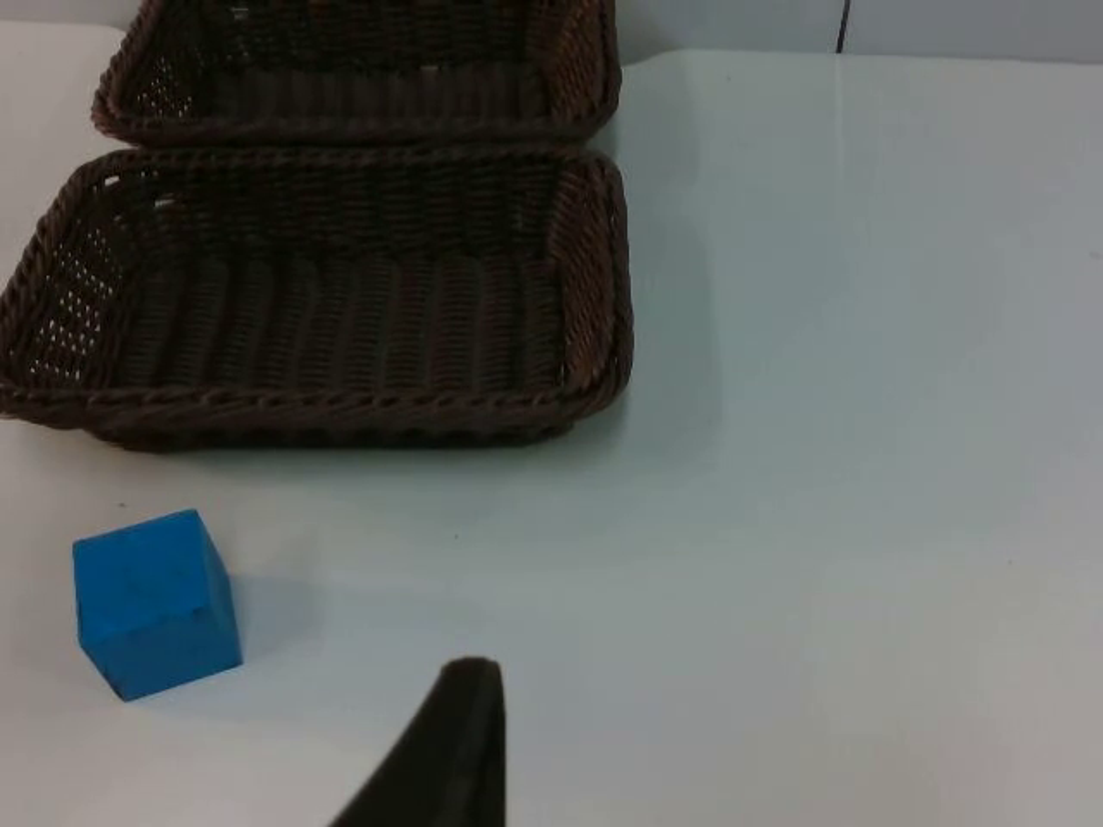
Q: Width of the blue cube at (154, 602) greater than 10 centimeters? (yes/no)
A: no
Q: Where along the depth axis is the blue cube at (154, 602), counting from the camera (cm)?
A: 40.5 centimeters
